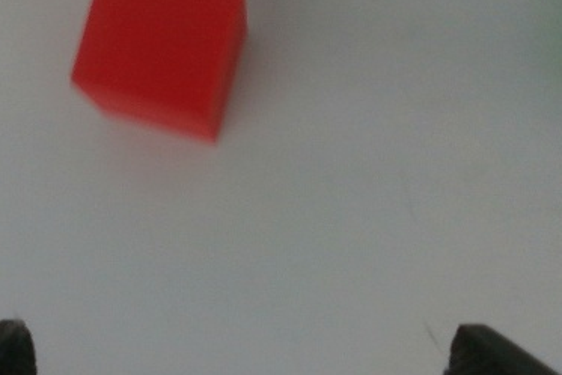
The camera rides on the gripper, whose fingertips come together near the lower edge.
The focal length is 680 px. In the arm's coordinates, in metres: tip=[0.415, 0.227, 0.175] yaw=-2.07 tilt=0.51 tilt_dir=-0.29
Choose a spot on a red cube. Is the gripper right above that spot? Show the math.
Red cube: at (164, 32)
Where the gripper would land: (264, 323)
Error right in the picture ~ -0.031 m
Error up in the picture ~ 0.098 m
Picture right, in the arm's axes = (cos(yaw), sin(yaw)) = (cos(-2.07), sin(-2.07)) = (-0.479, -0.878)
Picture up, in the arm's axes = (-sin(yaw), cos(yaw)) = (0.878, -0.479)
Move = error right * picture right + error up * picture up = -0.031 * (-0.479, -0.878) + 0.098 * (0.878, -0.479) = (0.101, -0.020) m
Target = tip + move = (0.415, 0.227) + (0.101, -0.020) = (0.516, 0.207) m
Length of the move = sqrt(0.101**2 + (-0.020)**2) = 0.103 m
Lined up (within 0.02 m)? 0.103 >= 0.02, so no
